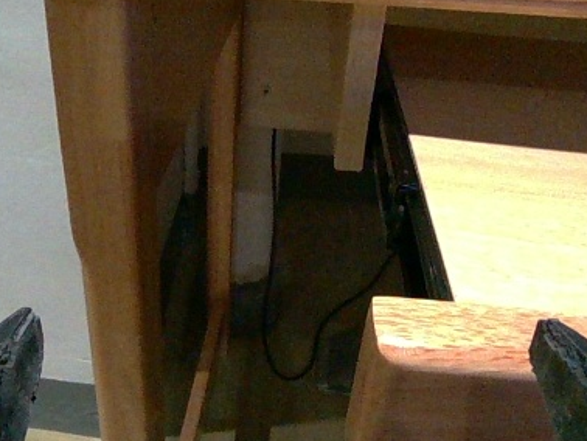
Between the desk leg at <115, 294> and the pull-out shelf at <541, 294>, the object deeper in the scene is the desk leg.
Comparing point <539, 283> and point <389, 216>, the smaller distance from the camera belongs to point <539, 283>.
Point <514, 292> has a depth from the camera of 185 millimetres.
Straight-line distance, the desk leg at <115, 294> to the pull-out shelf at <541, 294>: 243 millimetres.
